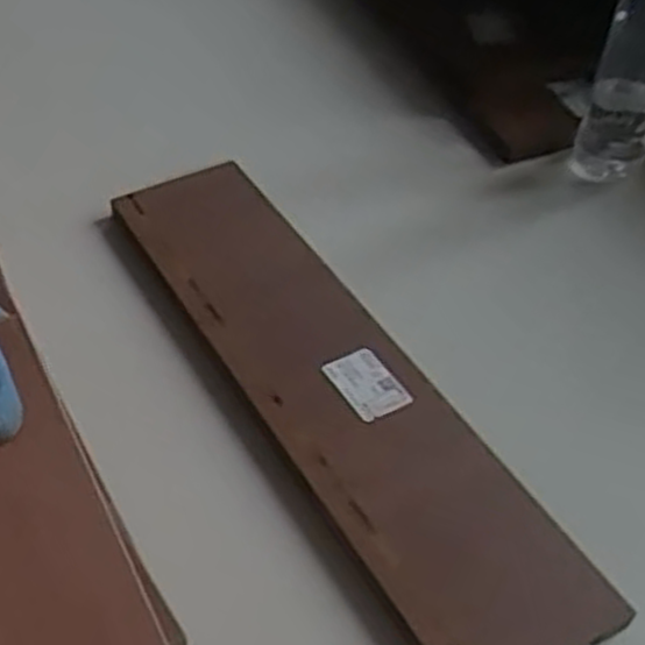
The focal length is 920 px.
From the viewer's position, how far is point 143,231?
0.79m

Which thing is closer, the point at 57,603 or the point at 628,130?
the point at 57,603

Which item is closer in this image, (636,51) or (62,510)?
(62,510)

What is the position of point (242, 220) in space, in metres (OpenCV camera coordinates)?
(-0.070, -0.088, 0.805)

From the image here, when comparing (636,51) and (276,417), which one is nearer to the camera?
(276,417)

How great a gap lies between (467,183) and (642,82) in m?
0.17

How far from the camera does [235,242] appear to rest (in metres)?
0.79

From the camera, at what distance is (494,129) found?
94.3cm

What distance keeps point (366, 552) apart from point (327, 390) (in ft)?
0.45

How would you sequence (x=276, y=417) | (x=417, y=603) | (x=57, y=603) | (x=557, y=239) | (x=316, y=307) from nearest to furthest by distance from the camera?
1. (x=57, y=603)
2. (x=417, y=603)
3. (x=276, y=417)
4. (x=316, y=307)
5. (x=557, y=239)

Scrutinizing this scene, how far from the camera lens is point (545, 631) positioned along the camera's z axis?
1.780 ft

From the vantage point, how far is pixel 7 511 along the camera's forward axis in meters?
0.40

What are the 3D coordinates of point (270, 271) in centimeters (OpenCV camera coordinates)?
(-4.3, -4.1, 76.0)

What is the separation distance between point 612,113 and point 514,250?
0.519 feet

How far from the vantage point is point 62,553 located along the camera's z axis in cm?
39.9

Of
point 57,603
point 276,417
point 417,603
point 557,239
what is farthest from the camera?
point 557,239

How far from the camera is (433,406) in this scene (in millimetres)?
666

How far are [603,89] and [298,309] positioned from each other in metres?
0.39

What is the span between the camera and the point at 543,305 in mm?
845

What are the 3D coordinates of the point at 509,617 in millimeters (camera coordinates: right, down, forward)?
(112, 177, 550)

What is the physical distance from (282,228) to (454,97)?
0.32 m

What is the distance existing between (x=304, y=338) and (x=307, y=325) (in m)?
0.01

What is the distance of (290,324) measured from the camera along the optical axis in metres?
0.72
